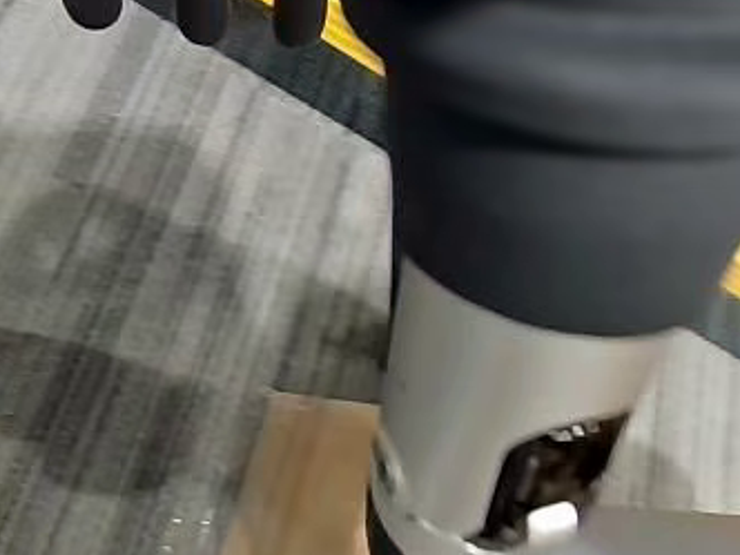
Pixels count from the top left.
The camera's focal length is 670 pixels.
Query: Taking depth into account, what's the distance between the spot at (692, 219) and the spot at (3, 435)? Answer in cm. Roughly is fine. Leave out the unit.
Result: 49
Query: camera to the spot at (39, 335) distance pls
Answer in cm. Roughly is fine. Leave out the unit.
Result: 48
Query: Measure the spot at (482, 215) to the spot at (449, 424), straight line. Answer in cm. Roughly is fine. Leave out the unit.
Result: 4
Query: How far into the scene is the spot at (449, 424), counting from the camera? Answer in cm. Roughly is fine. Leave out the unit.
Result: 10
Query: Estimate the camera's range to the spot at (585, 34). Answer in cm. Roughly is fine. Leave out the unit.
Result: 6
